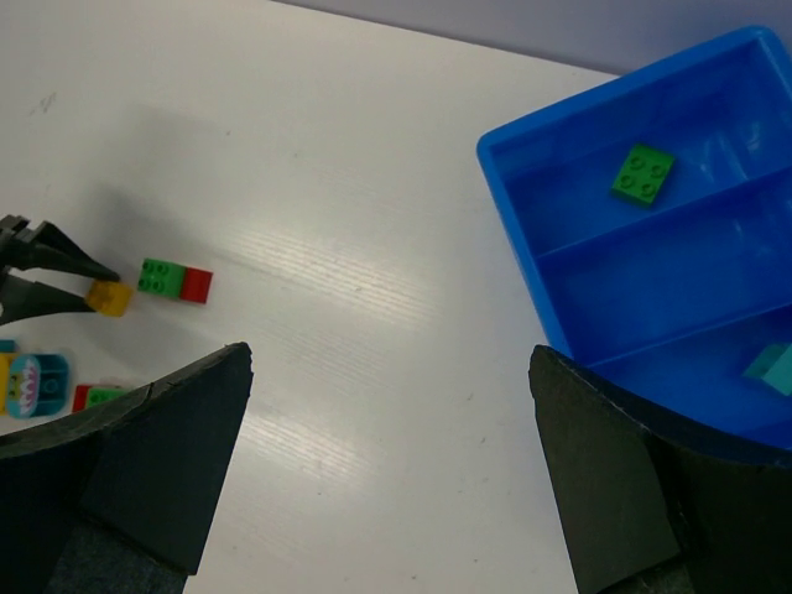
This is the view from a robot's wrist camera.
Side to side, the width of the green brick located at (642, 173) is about 3.3 cm.
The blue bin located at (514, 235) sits 32.6 cm from the camera.
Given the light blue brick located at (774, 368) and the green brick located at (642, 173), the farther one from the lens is the green brick.
